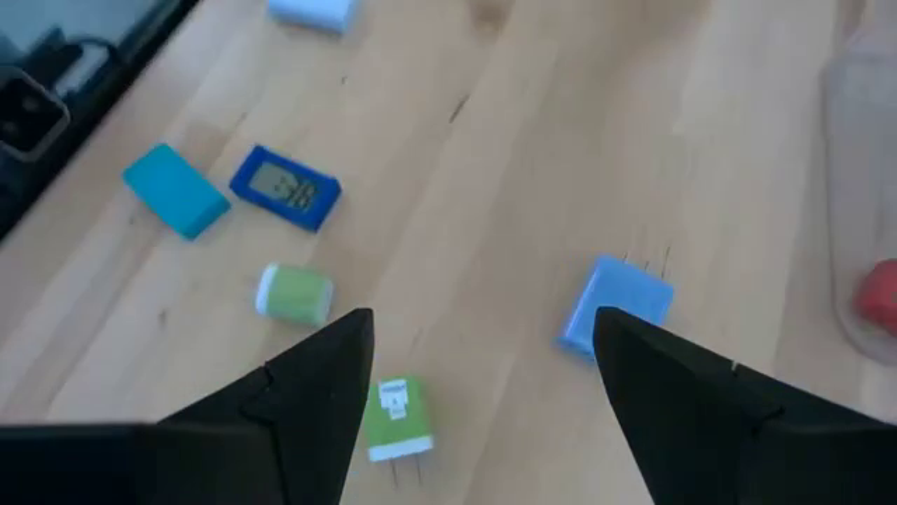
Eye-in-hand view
Measured at the fingertips, my distance to the teal rectangular block at (175, 190) is 263 millimetres.
